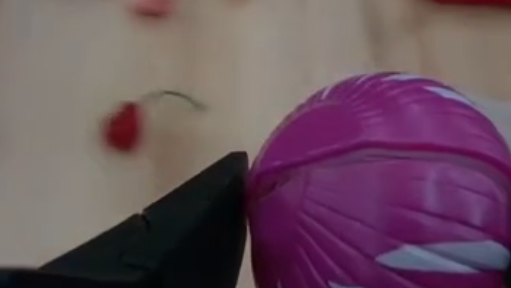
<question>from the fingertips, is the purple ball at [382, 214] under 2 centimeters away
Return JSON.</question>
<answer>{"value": false}</answer>
